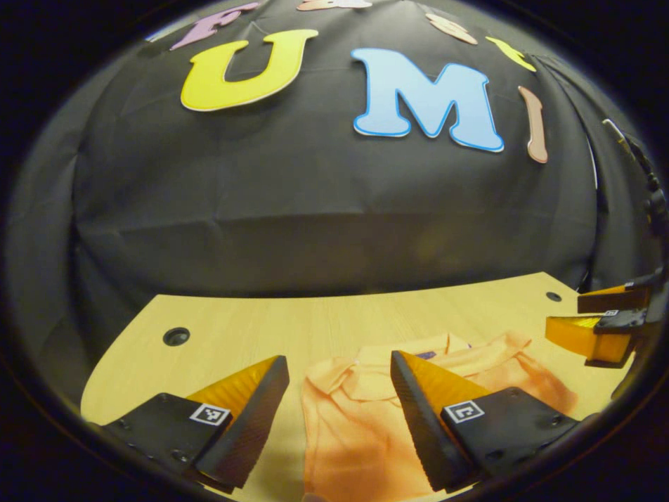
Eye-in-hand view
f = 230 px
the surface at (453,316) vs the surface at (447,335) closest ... The surface at (447,335).
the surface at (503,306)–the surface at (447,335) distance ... 20 centimetres.
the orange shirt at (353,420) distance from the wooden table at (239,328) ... 26 centimetres.
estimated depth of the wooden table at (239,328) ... 35 centimetres.
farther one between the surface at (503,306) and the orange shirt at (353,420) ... The surface at (503,306).
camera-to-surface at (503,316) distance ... 34 centimetres.
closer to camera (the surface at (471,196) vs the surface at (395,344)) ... The surface at (395,344).
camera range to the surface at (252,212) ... 42 centimetres.
